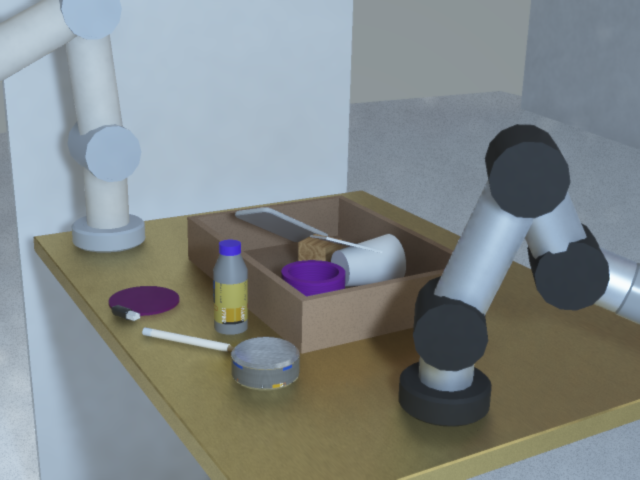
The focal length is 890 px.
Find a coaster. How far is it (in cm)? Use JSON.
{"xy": [146, 299], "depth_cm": 132.7}
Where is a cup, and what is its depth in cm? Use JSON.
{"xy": [372, 261], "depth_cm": 134.8}
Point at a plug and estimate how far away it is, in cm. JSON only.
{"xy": [124, 313], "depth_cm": 126.0}
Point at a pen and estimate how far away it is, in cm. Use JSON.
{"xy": [187, 339], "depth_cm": 119.1}
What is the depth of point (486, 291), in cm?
97.8
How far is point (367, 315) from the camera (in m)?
1.22
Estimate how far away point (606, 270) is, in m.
0.98
